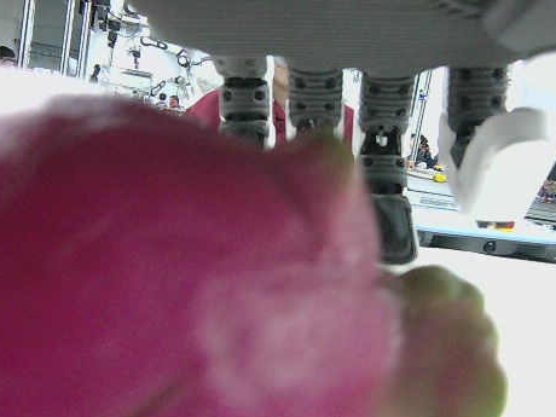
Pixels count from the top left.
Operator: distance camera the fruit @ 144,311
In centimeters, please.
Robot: Roughly 9.3 centimeters from the viewpoint.
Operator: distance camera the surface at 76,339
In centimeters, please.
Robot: Roughly 8.9 centimeters from the viewpoint.
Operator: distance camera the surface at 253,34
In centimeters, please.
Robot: Roughly 10.1 centimeters from the viewpoint.
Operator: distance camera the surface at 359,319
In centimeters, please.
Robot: Roughly 12.0 centimeters from the viewpoint.
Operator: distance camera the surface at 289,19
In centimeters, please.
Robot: Roughly 9.4 centimeters from the viewpoint.
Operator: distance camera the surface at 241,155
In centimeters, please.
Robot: Roughly 11.1 centimeters from the viewpoint.
